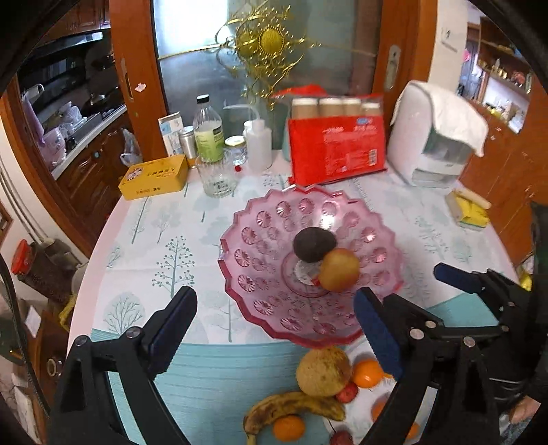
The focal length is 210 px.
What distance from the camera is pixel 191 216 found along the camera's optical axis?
1.401 ft

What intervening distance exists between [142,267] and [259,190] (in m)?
0.30

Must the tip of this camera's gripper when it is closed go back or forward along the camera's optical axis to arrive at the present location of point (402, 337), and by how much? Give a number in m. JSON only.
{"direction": "back", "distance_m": 0.065}

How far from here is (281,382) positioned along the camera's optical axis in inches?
9.27

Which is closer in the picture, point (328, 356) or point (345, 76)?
point (328, 356)

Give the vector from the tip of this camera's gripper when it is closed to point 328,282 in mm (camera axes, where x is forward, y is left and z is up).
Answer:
(153, -78, -36)

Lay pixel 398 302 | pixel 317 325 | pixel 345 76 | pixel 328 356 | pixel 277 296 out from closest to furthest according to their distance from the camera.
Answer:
pixel 398 302
pixel 328 356
pixel 317 325
pixel 277 296
pixel 345 76

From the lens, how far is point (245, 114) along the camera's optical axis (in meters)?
0.51

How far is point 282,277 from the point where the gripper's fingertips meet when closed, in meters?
0.21

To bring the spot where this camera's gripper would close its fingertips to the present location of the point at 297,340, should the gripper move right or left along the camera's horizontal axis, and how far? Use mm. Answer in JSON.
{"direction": "right", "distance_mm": 28}

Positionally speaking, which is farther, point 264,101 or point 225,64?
point 264,101

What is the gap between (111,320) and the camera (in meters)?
0.27

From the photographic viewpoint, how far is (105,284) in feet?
1.03

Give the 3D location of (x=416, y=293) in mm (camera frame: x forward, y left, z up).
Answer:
(311, -265, -113)

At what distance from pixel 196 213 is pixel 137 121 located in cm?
39.1

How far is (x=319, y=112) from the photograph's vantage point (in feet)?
1.29

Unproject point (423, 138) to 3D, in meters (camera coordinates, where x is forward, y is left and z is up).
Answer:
(0.382, -0.371, 0.231)

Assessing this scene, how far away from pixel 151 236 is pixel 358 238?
40.7cm

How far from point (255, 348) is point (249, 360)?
0.070ft

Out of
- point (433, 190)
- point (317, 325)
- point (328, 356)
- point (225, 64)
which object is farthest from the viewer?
point (433, 190)

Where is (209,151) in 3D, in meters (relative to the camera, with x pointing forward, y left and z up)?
(0.481, 0.157, 0.202)

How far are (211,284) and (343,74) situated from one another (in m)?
0.63

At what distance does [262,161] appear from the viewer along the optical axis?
1.681ft

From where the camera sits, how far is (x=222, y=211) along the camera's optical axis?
43.7 centimetres

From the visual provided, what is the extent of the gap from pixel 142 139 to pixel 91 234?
899 mm

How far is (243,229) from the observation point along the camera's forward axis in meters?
0.34

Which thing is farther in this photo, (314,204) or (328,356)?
(314,204)
